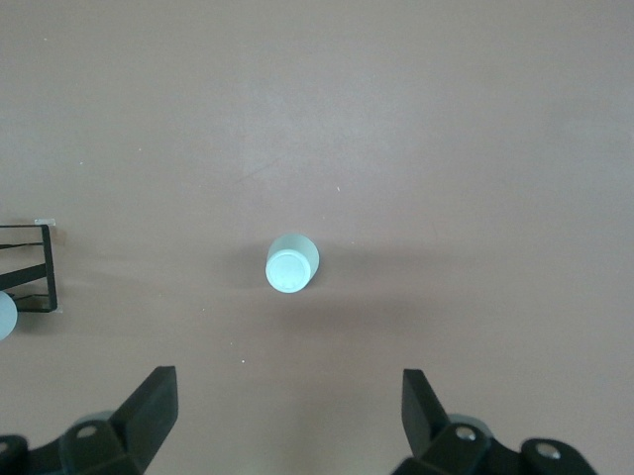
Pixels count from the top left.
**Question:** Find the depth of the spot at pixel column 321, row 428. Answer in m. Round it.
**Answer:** 0.60 m.

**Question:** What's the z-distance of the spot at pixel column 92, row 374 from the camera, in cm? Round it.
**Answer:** 59 cm.

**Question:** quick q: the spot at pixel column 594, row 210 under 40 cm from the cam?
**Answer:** No.

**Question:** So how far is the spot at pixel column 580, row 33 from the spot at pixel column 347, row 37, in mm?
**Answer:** 313 mm.

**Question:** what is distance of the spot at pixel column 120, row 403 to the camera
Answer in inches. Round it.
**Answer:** 24 in.

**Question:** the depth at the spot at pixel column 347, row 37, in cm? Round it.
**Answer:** 52 cm.

